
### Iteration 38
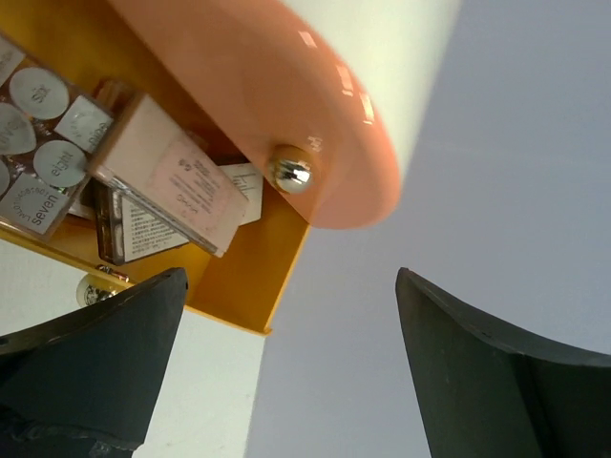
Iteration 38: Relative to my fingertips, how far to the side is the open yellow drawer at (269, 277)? Left: 2.0 cm.

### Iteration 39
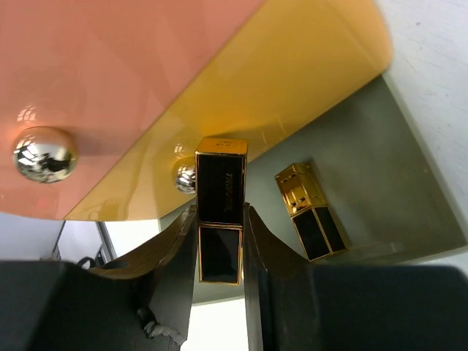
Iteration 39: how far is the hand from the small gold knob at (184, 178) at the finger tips 2.9 cm.
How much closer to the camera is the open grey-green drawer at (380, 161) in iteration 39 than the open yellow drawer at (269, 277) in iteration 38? 5.0 cm.
